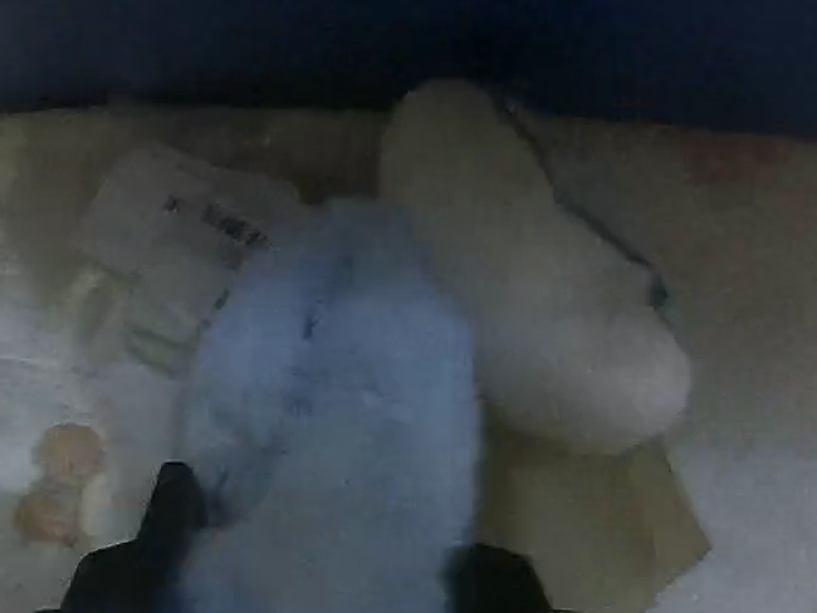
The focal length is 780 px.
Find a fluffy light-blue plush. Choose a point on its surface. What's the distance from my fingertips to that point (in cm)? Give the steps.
Where the fingertips would meet: pixel (312, 507), depth: about 12.9 cm
Fluffy light-blue plush: pixel (328, 433), depth: about 9.1 cm
Forward = object depth - fingertip depth = 9.1 - 12.9 = -3.8 cm
Right of the fingertips: about 0.2 cm
Down from the fingertips: about -2.0 cm
Straight-line distance = sqrt(forward^2 + right^2 + down^2) = sqrt((-3.8)^2 + 0.2^2 + (-2.0)^2) = 4.3 cm
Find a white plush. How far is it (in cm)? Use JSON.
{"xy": [580, 366], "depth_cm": 9.5}
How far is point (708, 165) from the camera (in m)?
0.13
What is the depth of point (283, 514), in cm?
8.6
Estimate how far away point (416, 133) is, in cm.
11.5
